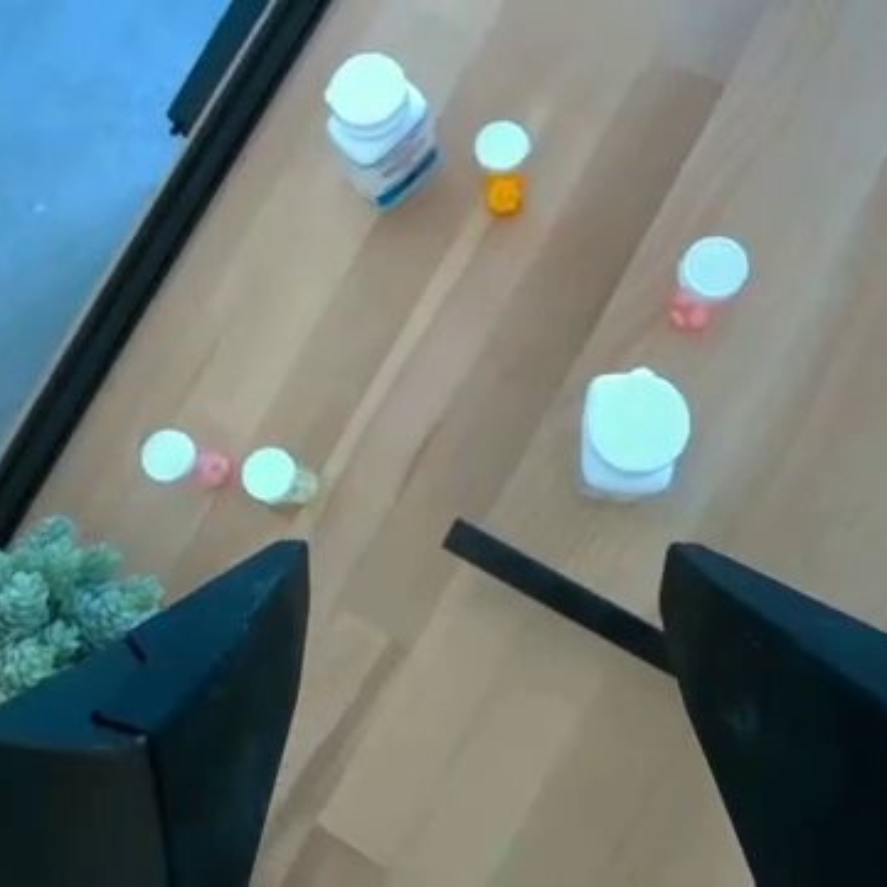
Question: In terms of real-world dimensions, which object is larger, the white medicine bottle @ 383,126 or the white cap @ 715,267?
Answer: The white medicine bottle.

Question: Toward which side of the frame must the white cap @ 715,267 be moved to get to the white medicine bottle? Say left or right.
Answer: Left.

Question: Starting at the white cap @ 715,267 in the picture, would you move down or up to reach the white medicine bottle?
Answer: Up.

